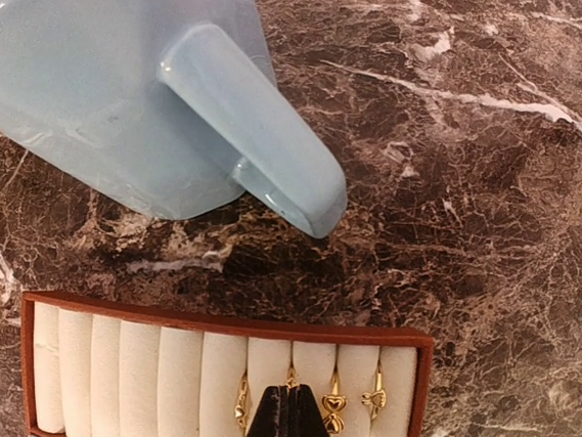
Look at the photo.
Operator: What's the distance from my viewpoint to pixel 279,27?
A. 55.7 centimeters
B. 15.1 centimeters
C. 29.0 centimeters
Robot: B. 15.1 centimeters
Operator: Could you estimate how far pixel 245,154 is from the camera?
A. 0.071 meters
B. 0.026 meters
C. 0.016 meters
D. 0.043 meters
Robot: A. 0.071 meters
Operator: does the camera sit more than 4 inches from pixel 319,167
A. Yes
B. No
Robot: B. No
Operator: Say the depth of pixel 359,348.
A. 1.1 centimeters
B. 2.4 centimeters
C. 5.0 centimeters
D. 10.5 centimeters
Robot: D. 10.5 centimeters
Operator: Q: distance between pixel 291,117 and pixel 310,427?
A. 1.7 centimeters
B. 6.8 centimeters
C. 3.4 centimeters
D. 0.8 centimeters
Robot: B. 6.8 centimeters
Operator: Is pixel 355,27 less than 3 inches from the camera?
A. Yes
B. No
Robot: B. No
